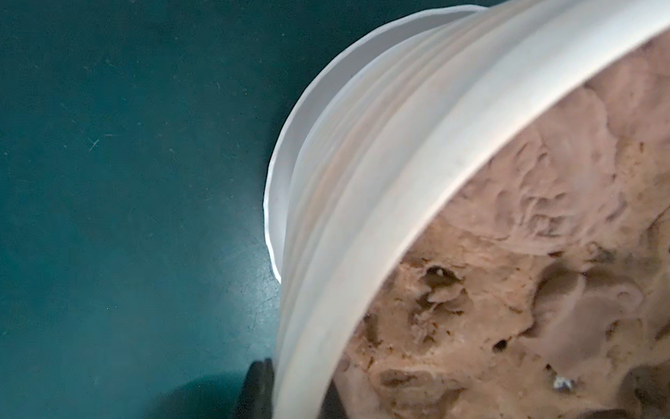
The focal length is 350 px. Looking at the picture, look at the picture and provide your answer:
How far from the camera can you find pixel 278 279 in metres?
0.249

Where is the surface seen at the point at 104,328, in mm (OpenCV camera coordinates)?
(-171, 83, 248)

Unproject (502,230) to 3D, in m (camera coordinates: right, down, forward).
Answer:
(0.051, 0.005, 0.118)

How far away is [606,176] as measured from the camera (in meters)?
0.114

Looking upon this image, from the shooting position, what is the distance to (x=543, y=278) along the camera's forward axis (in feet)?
0.432

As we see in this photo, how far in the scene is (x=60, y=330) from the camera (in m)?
0.244

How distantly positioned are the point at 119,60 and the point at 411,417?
0.225 m

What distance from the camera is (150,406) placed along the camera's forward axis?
0.279 metres

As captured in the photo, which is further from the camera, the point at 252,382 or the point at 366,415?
the point at 366,415

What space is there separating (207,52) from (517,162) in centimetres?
17.1

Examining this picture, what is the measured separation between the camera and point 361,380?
135 mm

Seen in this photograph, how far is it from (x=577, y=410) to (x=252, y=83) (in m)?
0.213

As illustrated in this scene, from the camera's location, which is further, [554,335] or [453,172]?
[554,335]

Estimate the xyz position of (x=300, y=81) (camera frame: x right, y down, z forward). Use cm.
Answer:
(-2.2, -7.3, 20.7)

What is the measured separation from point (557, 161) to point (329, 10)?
0.474 feet

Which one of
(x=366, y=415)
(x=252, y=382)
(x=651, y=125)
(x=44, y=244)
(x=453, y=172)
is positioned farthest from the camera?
(x=44, y=244)

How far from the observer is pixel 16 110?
19.0 centimetres

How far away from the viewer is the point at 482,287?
0.130 m

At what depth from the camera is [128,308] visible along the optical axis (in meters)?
0.245

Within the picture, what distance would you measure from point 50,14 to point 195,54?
0.276 ft

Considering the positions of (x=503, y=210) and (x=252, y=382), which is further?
(x=503, y=210)

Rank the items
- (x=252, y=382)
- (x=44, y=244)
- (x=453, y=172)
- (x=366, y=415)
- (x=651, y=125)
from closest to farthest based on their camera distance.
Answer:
(x=453, y=172) < (x=252, y=382) < (x=651, y=125) < (x=366, y=415) < (x=44, y=244)

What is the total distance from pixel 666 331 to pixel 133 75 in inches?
10.69
